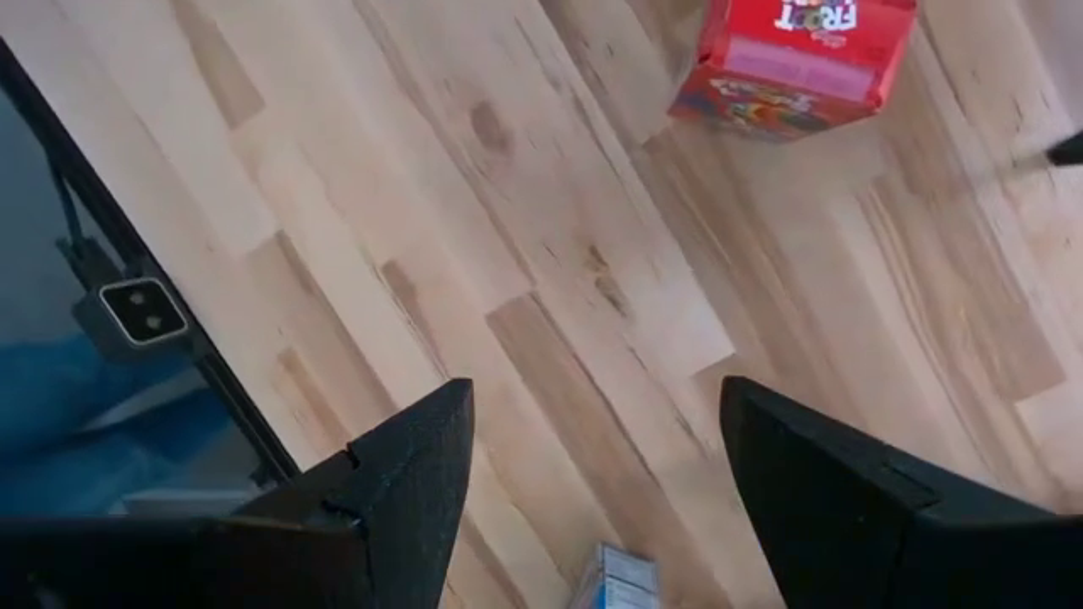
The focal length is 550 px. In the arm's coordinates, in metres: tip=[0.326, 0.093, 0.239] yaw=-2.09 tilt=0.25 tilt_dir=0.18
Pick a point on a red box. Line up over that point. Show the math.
Red box: at (794, 60)
Where the gripper would land: (633, 268)
Gap right in the picture ≈ 0.060 m
Gap up in the picture ≈ 0.093 m
Picture right, in the arm's axes = (cos(yaw), sin(yaw)) = (cos(-2.09), sin(-2.09)) = (-0.496, -0.868)
Picture up, in the arm's axes = (-sin(yaw), cos(yaw)) = (0.868, -0.496)
Move = gap right × picture right + gap up × picture up = 0.060 × (-0.496, -0.868) + 0.093 × (0.868, -0.496) = (0.051, -0.098) m
New position = tip + move = (0.326, 0.093) + (0.051, -0.098) = (0.377, -0.005) m
Distance to move = √(0.051² + (-0.098)²) = 0.110 m
Lined up before the move (within 0.02 m)? 0.110 ≥ 0.02, so no
